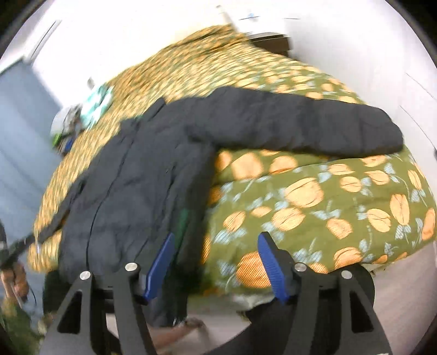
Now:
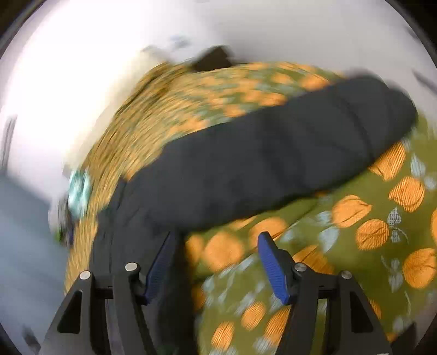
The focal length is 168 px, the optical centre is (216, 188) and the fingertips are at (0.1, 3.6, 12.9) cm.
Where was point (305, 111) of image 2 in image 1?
[332, 110]
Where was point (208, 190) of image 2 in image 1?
[250, 124]
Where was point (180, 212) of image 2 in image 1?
[222, 131]
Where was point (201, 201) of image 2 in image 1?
[243, 128]
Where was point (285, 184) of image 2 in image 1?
[307, 139]
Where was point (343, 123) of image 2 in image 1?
[353, 127]
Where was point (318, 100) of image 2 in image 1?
[343, 107]
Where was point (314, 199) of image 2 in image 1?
[319, 159]
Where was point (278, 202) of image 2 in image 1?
[298, 148]
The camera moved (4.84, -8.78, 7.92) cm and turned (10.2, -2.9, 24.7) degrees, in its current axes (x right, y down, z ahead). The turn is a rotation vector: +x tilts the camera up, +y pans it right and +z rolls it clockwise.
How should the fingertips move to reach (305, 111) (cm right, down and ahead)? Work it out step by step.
Match in image 1: (332, 110)
Lens distortion: too large to triangulate
Estimated depth ~ 17.1 cm
Right of the camera ~ 11.1 cm
Down from the camera ~ -9.6 cm
Offset = (right, down, depth) - fingertips = (11.1, -9.6, 17.1) - (0.1, 3.6, 12.9) = (11.0, -13.2, 4.2) cm
Between the fingers? no
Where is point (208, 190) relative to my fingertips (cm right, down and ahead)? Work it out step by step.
Match in image 1: (250, 124)
Lens distortion: too large to triangulate
Estimated depth ~ 22.1 cm
Right of the camera = (x - centre x) * depth / focal length = (208 - 216) * 22.1 / 168 = -1.1 cm
Down from the camera = (y - centre y) * depth / focal length = (190 - 188) * 22.1 / 168 = 0.3 cm
Offset = (right, down, depth) - fingertips = (-1.1, 0.3, 22.1) - (0.1, 3.6, 12.9) = (-1.2, -3.3, 9.2) cm
Between the fingers? no
